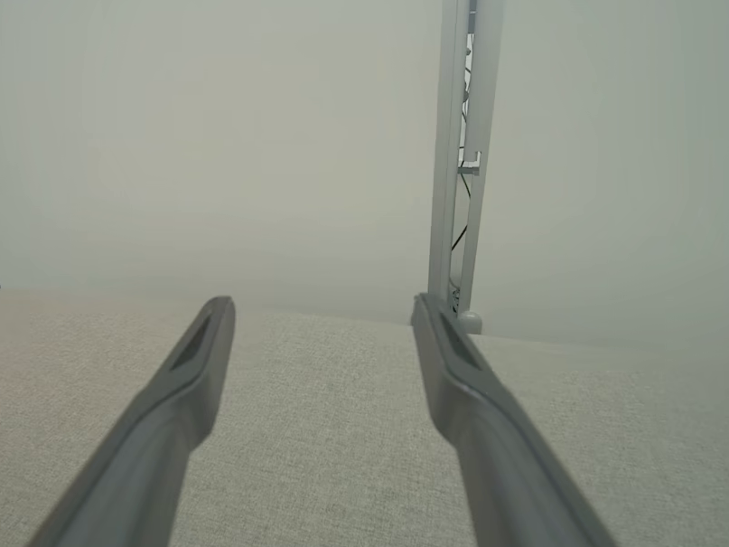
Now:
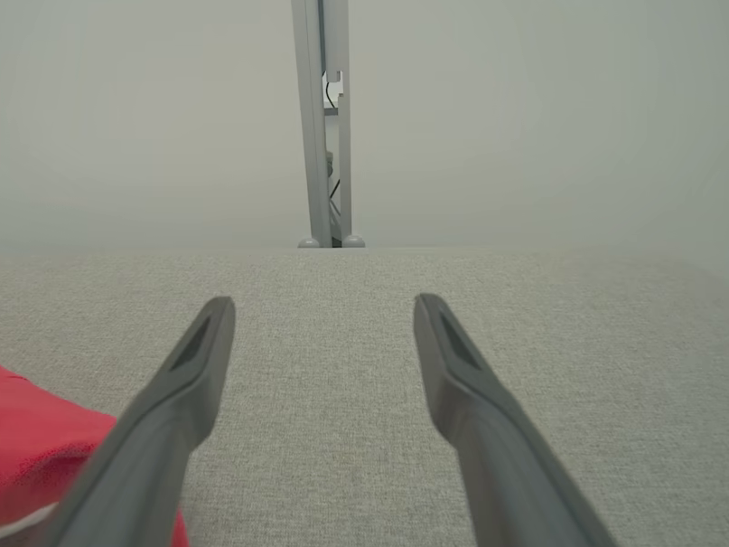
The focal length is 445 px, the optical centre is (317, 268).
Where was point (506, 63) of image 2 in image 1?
[663, 149]
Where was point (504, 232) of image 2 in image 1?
[643, 324]
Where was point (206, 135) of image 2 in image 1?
[336, 197]
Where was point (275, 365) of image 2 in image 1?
[424, 469]
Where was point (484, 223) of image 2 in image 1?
[621, 312]
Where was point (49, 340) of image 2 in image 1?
hidden
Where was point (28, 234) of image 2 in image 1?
[161, 270]
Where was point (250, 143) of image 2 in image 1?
[378, 208]
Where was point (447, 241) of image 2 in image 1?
[575, 326]
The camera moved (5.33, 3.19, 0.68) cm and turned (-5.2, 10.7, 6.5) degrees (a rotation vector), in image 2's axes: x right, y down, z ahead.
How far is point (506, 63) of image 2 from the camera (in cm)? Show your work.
Match in image 1: (663, 149)
Lens distortion: too large to triangulate
Depth by eye ≈ 61.3 cm
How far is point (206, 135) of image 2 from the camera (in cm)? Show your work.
Match in image 1: (336, 197)
Lens distortion: small
Corrected for the turn = (336, 197) rotated by (5.2, -10.7, -6.5) degrees = (241, 157)
Parallax in x = 241 − 206 = 35 px
Pixels from centre = 241 − 317 = -76 px
Depth = (focal length × move right − pixels from centre × move ahead) / parallax = (445 × 5.33 − (-76) × 0.68) / 35 = (2371.85 − (-51.68)) / 35 = 2423.53 / 35 = 69.2 cm
